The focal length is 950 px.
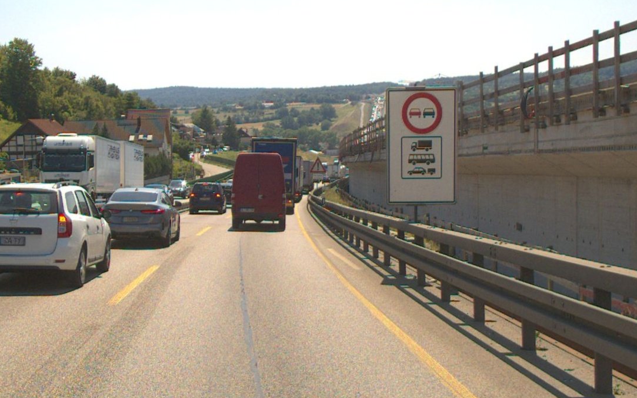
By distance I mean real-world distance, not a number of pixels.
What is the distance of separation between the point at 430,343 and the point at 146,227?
13777 millimetres

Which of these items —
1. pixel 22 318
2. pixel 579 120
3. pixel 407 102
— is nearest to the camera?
pixel 22 318

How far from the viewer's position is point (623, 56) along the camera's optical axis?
18.2m

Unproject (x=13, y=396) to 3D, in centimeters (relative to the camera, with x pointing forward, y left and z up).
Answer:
(690, 225, -139)

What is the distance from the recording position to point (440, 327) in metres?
10.9

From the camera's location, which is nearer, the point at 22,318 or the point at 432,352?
the point at 432,352

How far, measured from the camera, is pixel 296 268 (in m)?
18.3

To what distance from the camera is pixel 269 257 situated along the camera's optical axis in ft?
68.2

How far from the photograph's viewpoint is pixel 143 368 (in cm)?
815

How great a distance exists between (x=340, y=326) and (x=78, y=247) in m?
4.73

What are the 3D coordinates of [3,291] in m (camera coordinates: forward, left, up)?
(13.70, 4.63, -1.29)

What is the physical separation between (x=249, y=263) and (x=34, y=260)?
674 centimetres

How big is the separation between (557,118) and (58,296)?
13.2m

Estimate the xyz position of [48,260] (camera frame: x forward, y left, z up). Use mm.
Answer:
(12995, 3749, -817)

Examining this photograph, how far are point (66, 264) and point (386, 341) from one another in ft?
17.7

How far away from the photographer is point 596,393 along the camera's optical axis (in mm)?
7504

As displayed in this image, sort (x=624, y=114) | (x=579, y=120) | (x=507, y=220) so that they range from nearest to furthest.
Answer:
1. (x=624, y=114)
2. (x=579, y=120)
3. (x=507, y=220)

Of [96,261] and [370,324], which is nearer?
[370,324]

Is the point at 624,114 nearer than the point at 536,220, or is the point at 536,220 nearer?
the point at 624,114

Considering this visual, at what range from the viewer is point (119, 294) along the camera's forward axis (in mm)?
13433

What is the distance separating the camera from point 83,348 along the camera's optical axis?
9.00 metres

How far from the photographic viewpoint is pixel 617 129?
18.7 m

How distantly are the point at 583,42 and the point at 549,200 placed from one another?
22.6 ft
